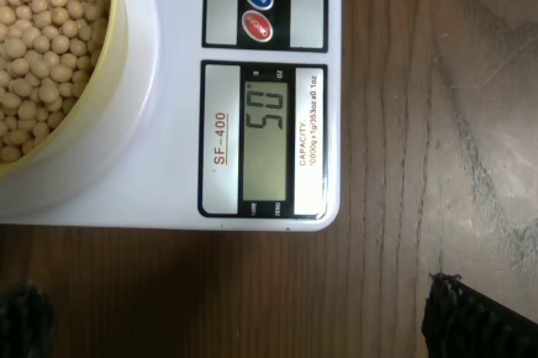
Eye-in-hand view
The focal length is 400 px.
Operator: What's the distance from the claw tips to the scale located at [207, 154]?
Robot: 8.8 centimeters
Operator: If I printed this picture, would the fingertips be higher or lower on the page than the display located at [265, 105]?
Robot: lower
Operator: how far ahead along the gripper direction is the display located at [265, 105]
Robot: 9.9 centimeters
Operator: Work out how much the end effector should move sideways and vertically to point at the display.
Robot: 1.2 centimeters right, then 1.7 centimeters up
